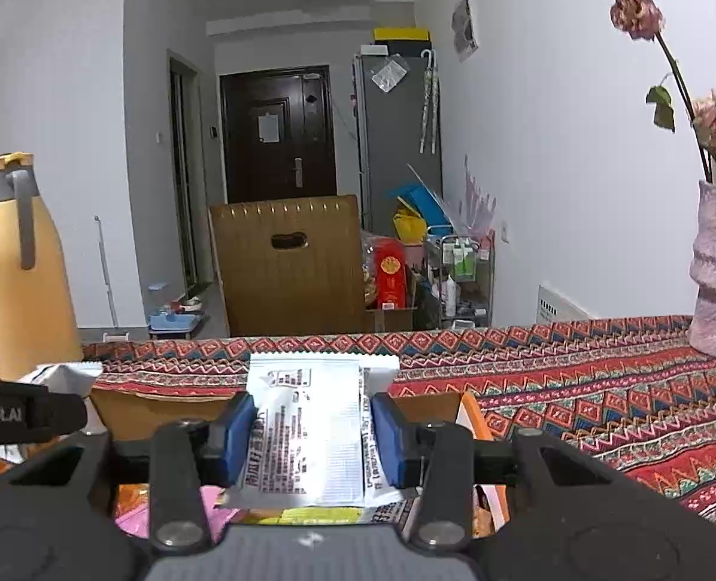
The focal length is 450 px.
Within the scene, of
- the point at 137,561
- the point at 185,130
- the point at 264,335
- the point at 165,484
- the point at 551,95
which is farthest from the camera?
the point at 185,130

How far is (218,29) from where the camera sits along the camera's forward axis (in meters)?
3.93

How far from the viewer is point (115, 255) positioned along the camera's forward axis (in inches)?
99.71

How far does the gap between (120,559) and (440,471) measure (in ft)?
0.18

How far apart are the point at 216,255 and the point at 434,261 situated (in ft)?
4.17

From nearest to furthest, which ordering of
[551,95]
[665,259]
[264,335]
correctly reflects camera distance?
[665,259] → [264,335] → [551,95]

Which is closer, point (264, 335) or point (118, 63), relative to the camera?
point (264, 335)

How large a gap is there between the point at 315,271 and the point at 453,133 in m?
1.81

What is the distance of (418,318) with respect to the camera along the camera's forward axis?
2.17 meters

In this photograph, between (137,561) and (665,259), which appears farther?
(665,259)

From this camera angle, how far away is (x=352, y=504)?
110mm

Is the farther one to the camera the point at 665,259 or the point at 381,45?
the point at 381,45

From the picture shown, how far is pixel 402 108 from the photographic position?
2.84 metres

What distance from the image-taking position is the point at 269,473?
0.377 feet

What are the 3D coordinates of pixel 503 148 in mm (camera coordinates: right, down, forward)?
(628, -603, 1767)

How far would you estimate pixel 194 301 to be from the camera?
10.356 feet

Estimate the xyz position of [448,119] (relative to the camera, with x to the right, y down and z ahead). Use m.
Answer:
(0.589, -1.080, 2.658)

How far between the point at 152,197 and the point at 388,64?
6.138 feet

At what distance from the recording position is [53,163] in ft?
7.64

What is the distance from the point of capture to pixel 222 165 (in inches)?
179.43

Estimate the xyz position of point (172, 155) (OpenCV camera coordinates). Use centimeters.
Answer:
(-144.3, -107.4, 318.4)

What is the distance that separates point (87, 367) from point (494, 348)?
50.3cm

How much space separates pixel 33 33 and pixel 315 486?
343.4 cm
